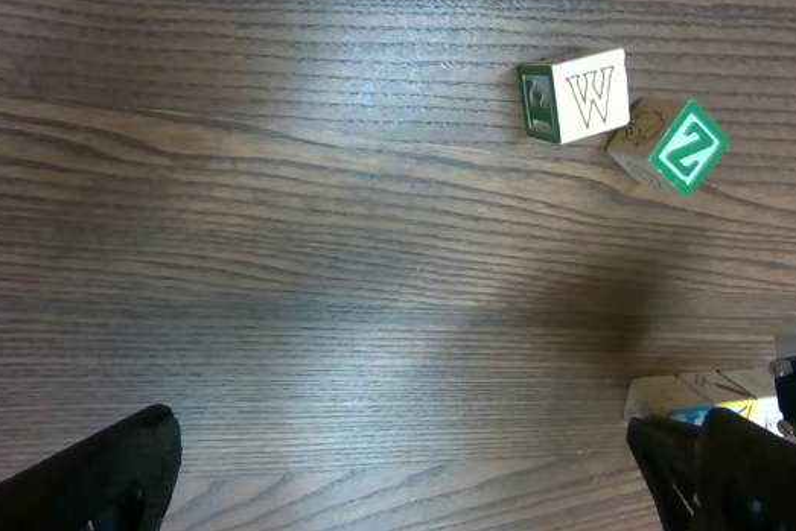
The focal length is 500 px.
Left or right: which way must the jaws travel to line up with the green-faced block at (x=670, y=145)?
right
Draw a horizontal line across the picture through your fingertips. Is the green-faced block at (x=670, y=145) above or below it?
In the picture, the green-faced block at (x=670, y=145) is above the fingertips.
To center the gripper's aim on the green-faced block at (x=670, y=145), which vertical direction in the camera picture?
The gripper should go up.
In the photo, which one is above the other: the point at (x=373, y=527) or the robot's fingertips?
In the photo, the robot's fingertips are above the point at (x=373, y=527).
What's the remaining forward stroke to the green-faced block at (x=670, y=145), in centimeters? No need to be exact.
13 centimeters in the pointing direction.
